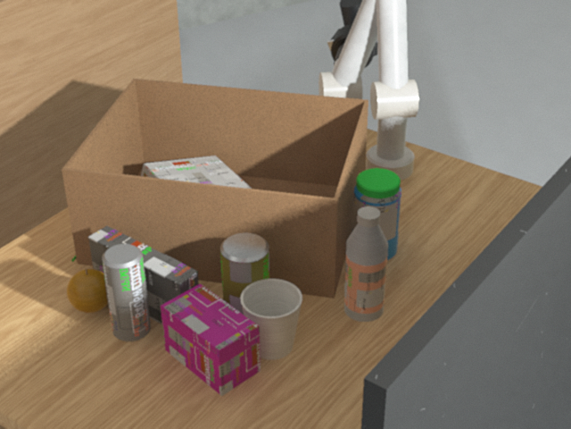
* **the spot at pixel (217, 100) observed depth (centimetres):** 156
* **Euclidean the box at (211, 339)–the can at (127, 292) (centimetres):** 14
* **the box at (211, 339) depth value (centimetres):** 117
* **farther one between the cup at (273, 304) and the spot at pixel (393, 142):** spot at pixel (393, 142)
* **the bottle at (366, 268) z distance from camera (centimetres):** 127
